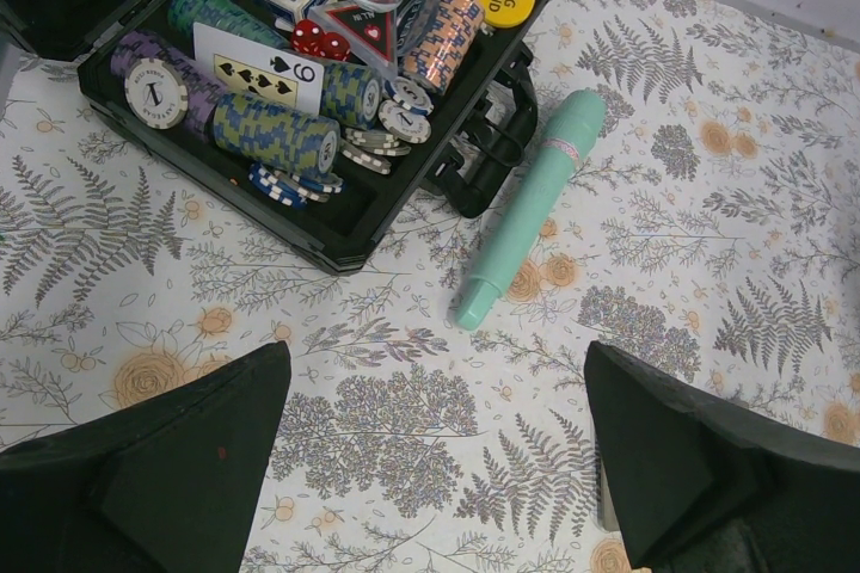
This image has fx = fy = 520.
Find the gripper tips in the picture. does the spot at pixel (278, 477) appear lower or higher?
Lower.
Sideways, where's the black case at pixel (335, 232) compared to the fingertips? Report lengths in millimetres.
Left by 72 mm.
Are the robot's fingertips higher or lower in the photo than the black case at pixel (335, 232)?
Lower.
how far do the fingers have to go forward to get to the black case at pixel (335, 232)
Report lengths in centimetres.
~16.3 cm.
